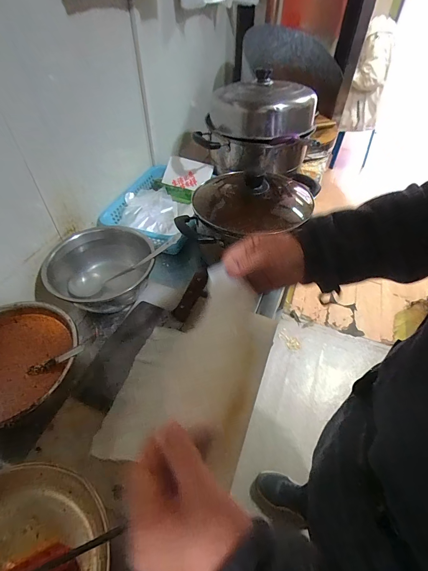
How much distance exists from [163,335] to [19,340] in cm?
23.4

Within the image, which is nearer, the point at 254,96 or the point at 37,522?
the point at 37,522

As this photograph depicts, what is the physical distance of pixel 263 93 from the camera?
719 millimetres

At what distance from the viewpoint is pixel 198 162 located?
855 millimetres

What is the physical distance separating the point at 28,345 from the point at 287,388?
1.21m

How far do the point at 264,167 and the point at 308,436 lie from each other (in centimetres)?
108.7

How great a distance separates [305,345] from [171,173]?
1.16 metres

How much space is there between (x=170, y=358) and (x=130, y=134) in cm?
110.9

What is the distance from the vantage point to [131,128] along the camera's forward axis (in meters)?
1.25

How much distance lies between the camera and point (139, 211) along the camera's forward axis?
721 mm

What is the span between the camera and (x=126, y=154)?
54.32 inches

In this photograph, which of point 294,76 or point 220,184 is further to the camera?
point 294,76

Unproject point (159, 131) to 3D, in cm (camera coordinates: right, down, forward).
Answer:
(-24.5, -69.0, 133.5)

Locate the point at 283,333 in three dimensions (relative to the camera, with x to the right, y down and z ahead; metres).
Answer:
(0.384, 0.266, 1.660)

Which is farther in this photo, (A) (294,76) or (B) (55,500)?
(A) (294,76)

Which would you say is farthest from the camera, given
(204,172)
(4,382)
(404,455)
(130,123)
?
(130,123)

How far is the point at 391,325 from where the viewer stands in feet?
5.54

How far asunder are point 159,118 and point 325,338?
1.35 meters

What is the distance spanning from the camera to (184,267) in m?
0.71

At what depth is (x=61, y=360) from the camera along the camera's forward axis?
0.45 m

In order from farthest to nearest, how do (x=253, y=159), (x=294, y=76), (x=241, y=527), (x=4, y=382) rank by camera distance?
(x=294, y=76)
(x=253, y=159)
(x=4, y=382)
(x=241, y=527)

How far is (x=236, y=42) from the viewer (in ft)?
3.78

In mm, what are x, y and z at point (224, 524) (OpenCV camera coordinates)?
(7, 159, 199)
